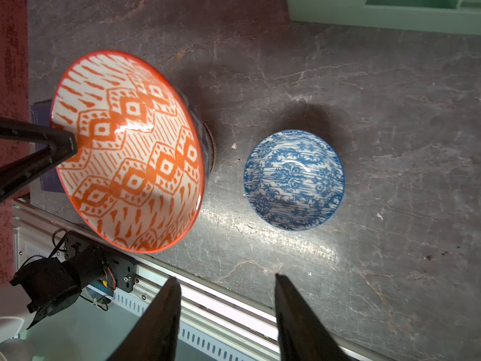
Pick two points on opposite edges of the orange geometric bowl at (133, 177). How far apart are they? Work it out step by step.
Real size: about 11.5 cm
Edge pixels: (118, 52), (139, 252)
Size in pixels = sqrt((139 - 118)^2 + (252 - 52)^2) = 201 px
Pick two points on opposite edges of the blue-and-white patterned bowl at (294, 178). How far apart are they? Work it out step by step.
Real size: about 11.9 cm
Edge pixels: (244, 180), (344, 180)
Size in pixels = 344 - 244 = 100 px
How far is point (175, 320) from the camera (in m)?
0.088
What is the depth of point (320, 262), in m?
0.315
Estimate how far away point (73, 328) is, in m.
0.524
